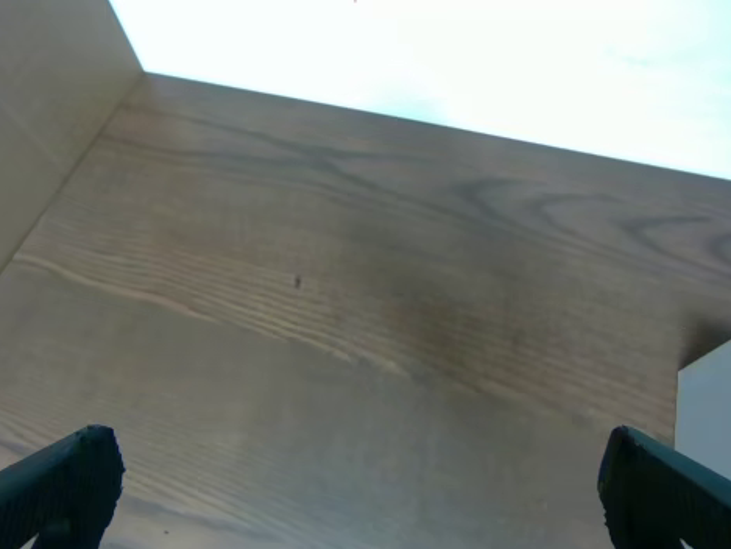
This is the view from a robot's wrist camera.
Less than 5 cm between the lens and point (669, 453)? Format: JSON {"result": false}
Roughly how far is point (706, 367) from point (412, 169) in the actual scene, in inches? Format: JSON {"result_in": 15.2}
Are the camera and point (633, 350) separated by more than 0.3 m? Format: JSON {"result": true}
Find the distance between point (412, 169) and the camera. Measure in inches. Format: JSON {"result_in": 26.0}
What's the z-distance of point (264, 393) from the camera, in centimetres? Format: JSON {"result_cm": 52.6}
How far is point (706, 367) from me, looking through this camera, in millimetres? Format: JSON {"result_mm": 465}
